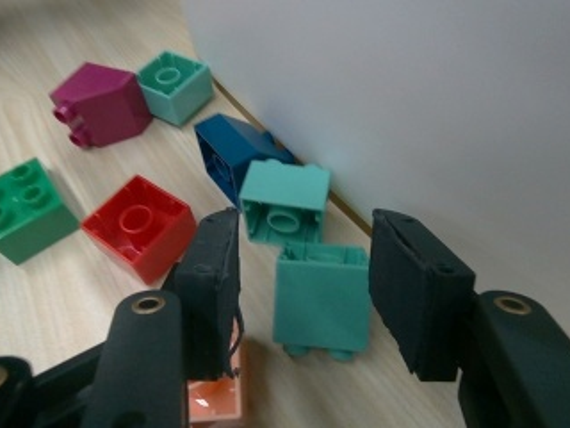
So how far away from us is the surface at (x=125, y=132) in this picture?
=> About 203mm.
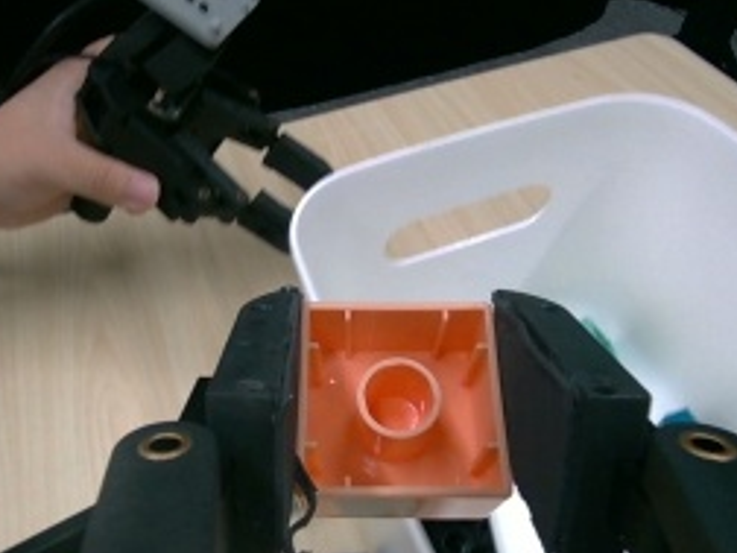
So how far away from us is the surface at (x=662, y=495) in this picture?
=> About 66mm.
